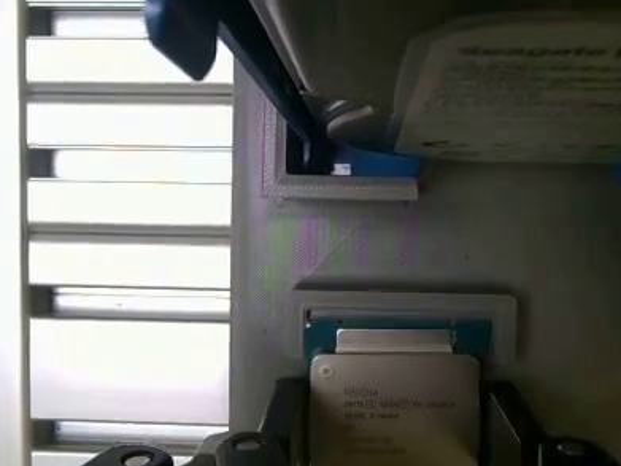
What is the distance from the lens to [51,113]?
0.183m

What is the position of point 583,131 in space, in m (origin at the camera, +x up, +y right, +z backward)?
(0.017, 0.044, -0.099)

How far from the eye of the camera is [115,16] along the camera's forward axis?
180 millimetres

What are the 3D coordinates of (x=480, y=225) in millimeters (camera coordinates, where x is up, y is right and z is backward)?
(2, 45, -165)

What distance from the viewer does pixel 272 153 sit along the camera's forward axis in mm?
131

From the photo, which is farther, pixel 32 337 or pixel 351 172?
pixel 32 337

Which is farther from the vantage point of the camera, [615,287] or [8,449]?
[8,449]

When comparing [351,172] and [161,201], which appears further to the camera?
[161,201]

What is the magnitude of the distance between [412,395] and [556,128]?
0.241 feet

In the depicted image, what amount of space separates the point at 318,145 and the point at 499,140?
0.044 m

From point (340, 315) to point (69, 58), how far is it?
0.107 m

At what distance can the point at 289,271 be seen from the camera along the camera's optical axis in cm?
17.1

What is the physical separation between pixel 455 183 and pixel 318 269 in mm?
43

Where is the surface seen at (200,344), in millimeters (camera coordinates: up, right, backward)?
(-32, -31, -182)

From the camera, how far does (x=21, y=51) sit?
182mm

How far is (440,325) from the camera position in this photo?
6.22 inches

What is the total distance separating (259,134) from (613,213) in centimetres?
9.7

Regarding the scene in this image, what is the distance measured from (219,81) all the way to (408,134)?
83 mm

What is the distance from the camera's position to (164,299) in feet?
0.600

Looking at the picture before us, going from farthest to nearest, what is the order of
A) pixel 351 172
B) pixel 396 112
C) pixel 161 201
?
pixel 161 201, pixel 351 172, pixel 396 112

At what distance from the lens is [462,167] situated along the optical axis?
165 mm

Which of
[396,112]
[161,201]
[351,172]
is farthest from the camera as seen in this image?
[161,201]

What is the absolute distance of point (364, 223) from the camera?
16.8 cm
